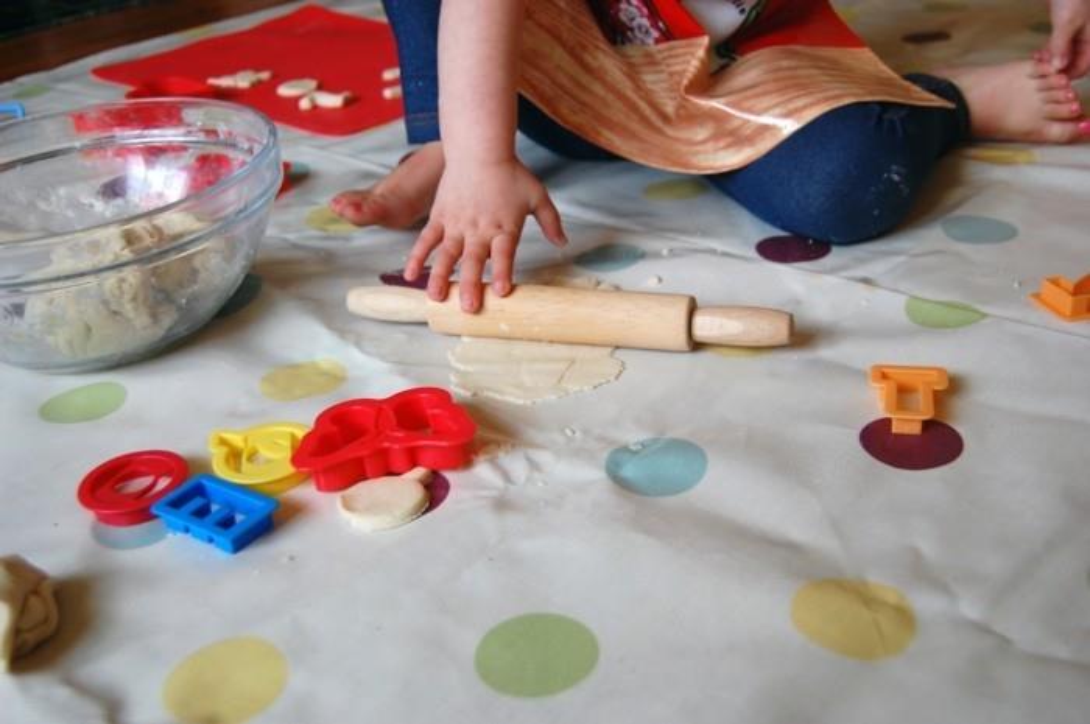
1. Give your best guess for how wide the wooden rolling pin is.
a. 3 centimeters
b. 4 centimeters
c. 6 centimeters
a
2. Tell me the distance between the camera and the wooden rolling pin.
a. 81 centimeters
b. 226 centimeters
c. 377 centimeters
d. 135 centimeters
a
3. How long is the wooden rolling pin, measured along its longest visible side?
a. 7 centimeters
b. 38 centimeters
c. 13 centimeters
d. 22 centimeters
d
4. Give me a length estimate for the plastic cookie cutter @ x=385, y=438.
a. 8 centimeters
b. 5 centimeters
a
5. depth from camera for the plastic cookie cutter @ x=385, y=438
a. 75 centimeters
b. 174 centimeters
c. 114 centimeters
a
